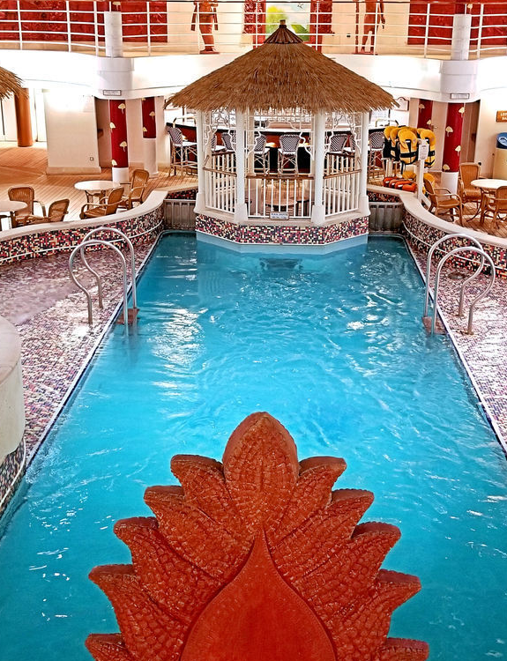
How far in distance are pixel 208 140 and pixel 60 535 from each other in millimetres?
9032

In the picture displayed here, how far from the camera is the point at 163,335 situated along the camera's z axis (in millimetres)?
10212

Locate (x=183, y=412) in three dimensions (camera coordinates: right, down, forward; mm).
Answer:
(-598, 699, 8250)

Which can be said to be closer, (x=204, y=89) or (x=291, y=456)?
(x=291, y=456)

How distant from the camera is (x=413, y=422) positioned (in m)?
8.08

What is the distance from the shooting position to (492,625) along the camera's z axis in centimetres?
556

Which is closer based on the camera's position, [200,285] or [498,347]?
[498,347]

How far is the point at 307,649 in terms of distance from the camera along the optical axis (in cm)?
338

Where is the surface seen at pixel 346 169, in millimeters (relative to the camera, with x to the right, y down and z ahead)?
(1413, -2435, 14491)

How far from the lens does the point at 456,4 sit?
1594 cm

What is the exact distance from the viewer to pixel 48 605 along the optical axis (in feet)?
18.7

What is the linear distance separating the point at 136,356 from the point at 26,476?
2.58 m

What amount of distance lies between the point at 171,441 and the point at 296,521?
14.4ft

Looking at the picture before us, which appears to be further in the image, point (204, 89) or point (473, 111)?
point (473, 111)

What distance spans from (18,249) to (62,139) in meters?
6.80

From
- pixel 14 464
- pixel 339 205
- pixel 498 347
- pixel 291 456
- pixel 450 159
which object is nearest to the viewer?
pixel 291 456

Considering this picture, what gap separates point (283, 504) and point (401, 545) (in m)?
3.24

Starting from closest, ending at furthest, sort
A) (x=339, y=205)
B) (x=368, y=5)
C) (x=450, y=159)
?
(x=339, y=205) < (x=450, y=159) < (x=368, y=5)

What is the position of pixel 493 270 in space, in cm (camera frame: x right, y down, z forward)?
(239, -60, 957)

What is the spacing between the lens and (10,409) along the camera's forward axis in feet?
21.7

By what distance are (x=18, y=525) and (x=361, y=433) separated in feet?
9.45

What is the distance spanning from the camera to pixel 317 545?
339cm

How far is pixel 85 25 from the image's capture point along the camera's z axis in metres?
22.6
